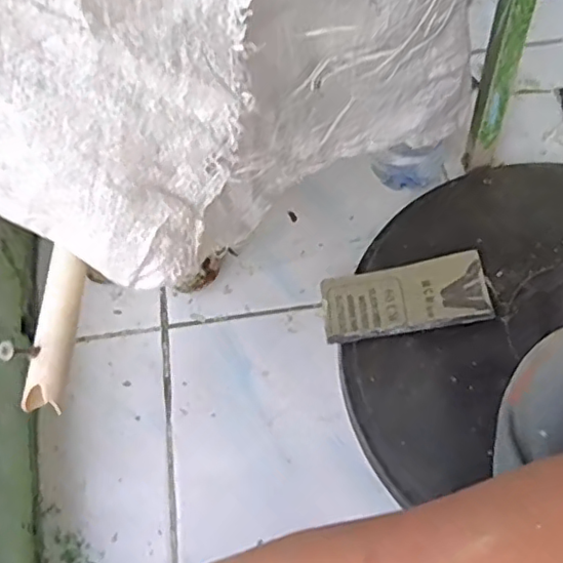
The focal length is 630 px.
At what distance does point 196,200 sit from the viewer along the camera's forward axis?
1.182 feet

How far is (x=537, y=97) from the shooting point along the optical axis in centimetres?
69.6

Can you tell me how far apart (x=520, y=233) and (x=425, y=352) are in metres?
0.147

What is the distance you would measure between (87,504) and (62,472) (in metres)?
0.036

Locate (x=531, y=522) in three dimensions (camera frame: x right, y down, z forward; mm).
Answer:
(96, 92, 239)

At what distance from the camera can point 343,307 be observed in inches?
21.68

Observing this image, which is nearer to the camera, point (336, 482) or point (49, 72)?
point (49, 72)

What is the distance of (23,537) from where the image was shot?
47.0 centimetres

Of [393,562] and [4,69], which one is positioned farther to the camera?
[4,69]

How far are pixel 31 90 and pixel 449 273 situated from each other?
0.374 m

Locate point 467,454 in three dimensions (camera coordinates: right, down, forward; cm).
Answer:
(14.2, 13.3, 47.9)

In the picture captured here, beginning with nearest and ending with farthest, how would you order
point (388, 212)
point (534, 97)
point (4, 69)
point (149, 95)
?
1. point (4, 69)
2. point (149, 95)
3. point (388, 212)
4. point (534, 97)

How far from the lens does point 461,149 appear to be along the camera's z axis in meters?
0.660

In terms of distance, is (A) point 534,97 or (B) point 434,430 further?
(A) point 534,97

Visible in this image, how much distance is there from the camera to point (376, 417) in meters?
0.499

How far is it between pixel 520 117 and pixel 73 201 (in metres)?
0.541

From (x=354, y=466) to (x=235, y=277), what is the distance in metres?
0.209

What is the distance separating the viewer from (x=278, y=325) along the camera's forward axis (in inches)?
22.71

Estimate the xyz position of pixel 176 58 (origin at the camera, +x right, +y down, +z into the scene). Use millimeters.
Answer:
(-49, -105, 297)

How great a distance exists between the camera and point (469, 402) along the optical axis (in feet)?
1.610

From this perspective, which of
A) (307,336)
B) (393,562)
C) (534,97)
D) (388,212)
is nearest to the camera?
(393,562)

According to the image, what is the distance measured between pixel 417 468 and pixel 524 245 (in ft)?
0.717

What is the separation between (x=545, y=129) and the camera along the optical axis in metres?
0.675
